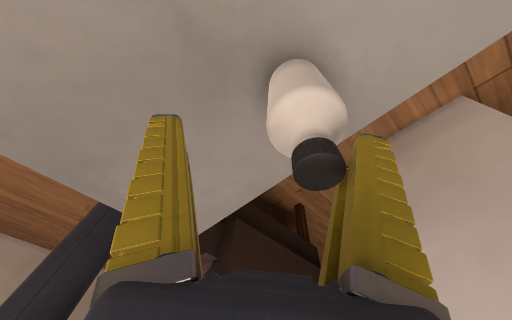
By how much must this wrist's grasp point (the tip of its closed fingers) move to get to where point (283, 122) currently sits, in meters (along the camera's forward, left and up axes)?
(0.000, -0.013, 0.020)

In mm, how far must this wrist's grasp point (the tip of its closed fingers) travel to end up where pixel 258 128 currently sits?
161

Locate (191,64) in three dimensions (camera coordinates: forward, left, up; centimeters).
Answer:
(25.1, 8.6, 12.8)

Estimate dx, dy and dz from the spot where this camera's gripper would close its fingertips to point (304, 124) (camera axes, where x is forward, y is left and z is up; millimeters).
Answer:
(-11, -27, 16)

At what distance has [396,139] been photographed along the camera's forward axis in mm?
1075

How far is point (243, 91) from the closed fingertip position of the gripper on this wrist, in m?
0.152

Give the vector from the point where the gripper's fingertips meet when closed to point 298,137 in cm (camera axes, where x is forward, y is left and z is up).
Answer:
(-1.1, -2.2, 0.7)

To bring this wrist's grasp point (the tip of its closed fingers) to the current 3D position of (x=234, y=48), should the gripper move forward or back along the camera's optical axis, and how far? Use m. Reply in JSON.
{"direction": "forward", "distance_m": 0.089}

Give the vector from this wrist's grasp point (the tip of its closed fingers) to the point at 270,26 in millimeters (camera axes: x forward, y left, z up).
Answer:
(73, -9, 147)

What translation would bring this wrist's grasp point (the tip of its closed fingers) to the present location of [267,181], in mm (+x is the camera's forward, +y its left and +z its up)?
(225, -14, -52)

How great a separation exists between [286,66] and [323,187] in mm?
156

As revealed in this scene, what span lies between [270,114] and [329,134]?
0.051 m

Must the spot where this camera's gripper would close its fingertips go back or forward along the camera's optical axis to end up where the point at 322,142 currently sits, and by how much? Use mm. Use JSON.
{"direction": "back", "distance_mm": 31}

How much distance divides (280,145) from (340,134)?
0.048m

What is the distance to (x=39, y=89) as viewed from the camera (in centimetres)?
28.9

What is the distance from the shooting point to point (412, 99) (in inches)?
38.63

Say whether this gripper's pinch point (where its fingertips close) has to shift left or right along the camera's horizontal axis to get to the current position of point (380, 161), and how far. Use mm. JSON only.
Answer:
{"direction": "right", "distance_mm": 61}

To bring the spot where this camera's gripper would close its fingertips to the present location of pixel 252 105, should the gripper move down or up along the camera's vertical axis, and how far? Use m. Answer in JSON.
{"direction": "up", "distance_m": 0.072}

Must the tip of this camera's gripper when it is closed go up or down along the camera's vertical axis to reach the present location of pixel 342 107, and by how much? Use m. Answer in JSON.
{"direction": "up", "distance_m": 0.032}

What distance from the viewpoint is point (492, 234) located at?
23.84 inches
